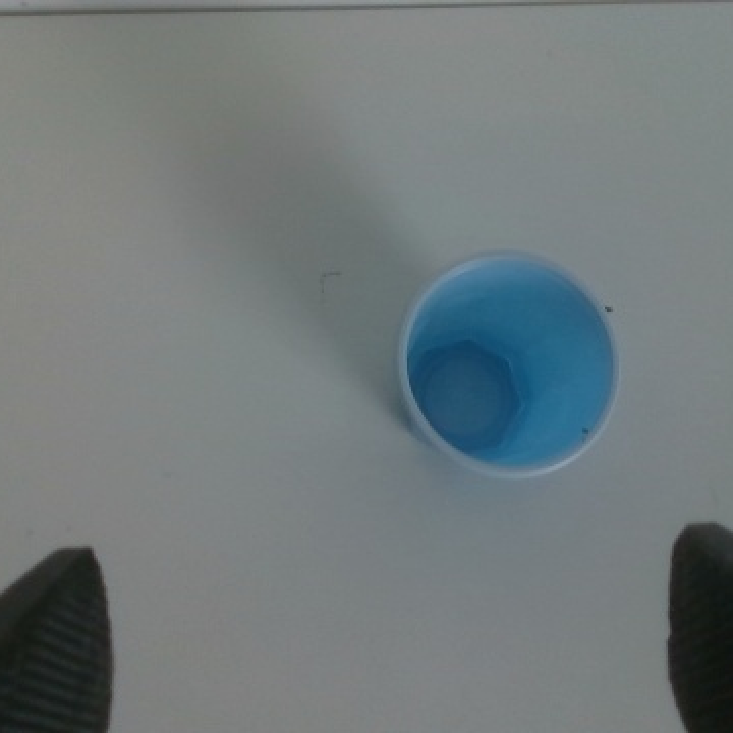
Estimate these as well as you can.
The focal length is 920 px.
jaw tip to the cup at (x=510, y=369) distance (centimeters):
24.9
